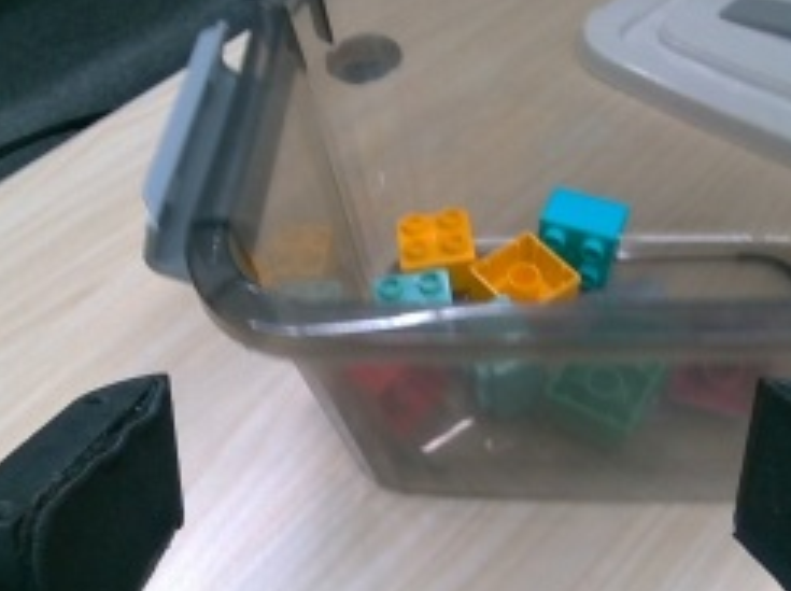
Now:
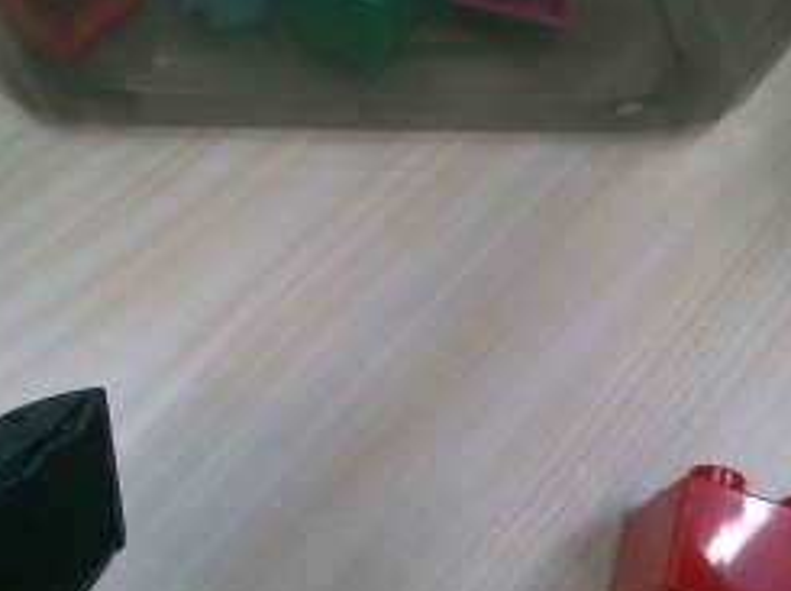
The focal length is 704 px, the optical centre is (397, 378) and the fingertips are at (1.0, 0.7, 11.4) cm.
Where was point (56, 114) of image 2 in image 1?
[394, 481]
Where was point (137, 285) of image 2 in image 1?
out of view
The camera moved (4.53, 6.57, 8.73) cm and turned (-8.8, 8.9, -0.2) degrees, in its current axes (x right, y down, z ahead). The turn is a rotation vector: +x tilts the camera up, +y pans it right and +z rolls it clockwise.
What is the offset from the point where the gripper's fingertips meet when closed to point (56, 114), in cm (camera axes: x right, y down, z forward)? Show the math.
Match in image 1: (394, 481)
Lens distortion: small
Without the rotation = (394, 481) rotated by (8.8, -8.9, 0.2) degrees = (284, 372)
Parallax in y = 372 - 114 = 258 px
Pixels from centre = 372 - 378 = -6 px
Depth = (focal length · move down - pixels from centre · move ahead) / parallax = (704 · 6.57 - (-6) · 8.73) / 258 = (4625.28 - (-52.38)) / 258 = 4677.66 / 258 = 18.1 cm
Right of the camera = (x - centre x) · depth / focal length = (56 - 397) · 18.1 / 704 = -8.8 cm
Down from the camera = (y - centre y) · depth / focal length = (114 - 378) · 18.1 / 704 = -6.8 cm
Offset = (right, down, depth) - fingertips = (-8.8, -6.8, 18.1) - (1.0, 0.7, 11.4) = (-9.8, -7.5, 6.7) cm
Would closing now pinch that exact spot? no
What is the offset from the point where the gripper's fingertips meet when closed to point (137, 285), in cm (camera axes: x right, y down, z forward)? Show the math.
Match in image 1: out of view, so can't triangulate
Depth by eye ≈ 16.1 cm
Right of the camera = (x - centre x) · depth / focal length = (137 - 397) · 16.1 / 704 = -5.9 cm
Down from the camera = (y - centre y) · depth / focal length = (285 - 378) · 16.1 / 704 = -2.1 cm
Offset = (right, down, depth) - fingertips = (-5.9, -2.1, 16.1) - (1.0, 0.7, 11.4) = (-6.9, -2.8, 4.7) cm
Would closing now pinch that exact spot? no
